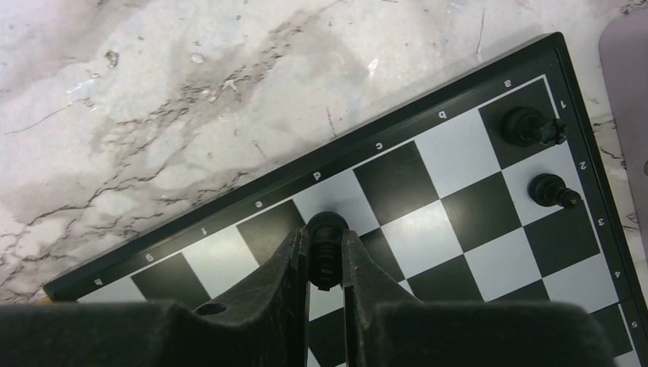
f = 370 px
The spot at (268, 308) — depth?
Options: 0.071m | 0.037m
0.071m
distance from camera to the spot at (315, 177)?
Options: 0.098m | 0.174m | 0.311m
0.174m
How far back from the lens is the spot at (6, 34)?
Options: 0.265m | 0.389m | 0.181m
0.181m
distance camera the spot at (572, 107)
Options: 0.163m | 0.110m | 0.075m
0.163m
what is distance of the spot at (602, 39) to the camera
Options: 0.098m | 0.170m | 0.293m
0.170m
